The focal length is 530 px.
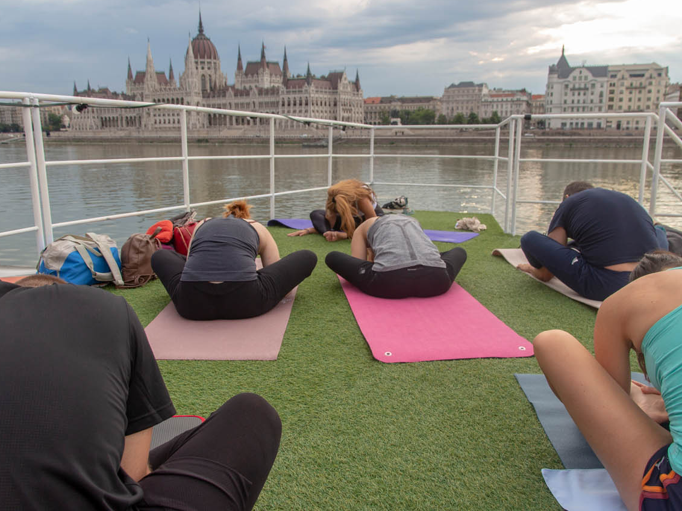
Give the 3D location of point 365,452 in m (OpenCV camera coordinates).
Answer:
(0.08, 0.66, 1.74)

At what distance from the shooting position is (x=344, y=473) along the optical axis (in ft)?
5.35

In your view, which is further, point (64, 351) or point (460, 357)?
point (460, 357)

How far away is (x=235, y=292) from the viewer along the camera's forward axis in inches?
114

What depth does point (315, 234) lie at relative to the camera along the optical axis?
5825 millimetres

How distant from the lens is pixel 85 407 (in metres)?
0.84

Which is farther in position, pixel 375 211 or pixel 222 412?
pixel 375 211

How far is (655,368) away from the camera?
4.37 ft

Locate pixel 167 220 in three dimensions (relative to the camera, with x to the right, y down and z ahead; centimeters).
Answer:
(-140, -28, 429)

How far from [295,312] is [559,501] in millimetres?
1893

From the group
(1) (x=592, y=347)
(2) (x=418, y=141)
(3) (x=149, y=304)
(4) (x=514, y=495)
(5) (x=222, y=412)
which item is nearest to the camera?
(5) (x=222, y=412)

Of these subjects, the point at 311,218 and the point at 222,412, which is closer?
the point at 222,412

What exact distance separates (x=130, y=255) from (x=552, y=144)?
173 ft

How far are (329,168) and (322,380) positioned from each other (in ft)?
16.8

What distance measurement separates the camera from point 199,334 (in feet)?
9.09

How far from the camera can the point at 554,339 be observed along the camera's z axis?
162cm

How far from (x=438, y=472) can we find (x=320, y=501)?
1.27 feet

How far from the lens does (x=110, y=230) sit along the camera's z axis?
22.3 feet

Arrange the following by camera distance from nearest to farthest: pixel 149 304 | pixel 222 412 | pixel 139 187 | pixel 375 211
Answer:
pixel 222 412 → pixel 149 304 → pixel 375 211 → pixel 139 187

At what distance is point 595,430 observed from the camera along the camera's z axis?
4.74 ft

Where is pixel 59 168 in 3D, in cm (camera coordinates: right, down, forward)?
(-1055, -325, 2005)

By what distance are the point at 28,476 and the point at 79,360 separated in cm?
18

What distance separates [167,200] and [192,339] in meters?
8.40
